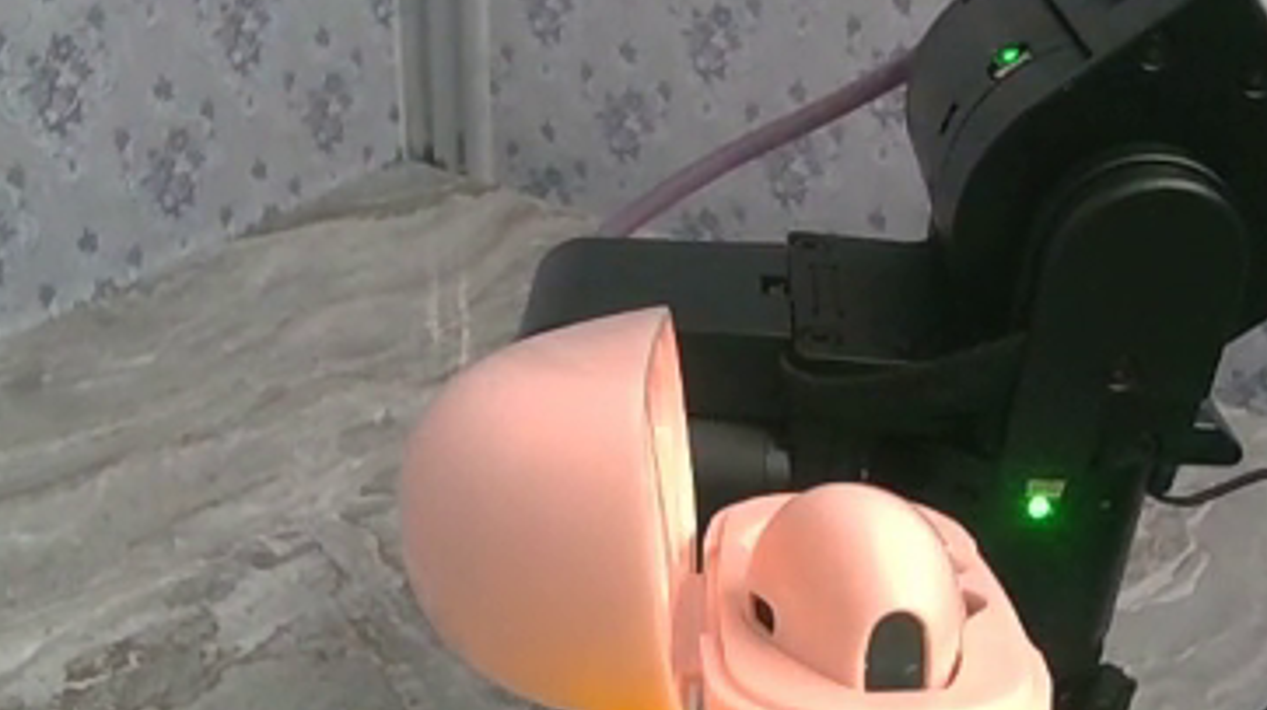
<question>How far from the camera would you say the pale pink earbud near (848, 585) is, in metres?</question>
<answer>Roughly 0.076 m from the viewpoint.</answer>
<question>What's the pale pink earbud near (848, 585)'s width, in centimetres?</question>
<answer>roughly 1.3 cm</answer>
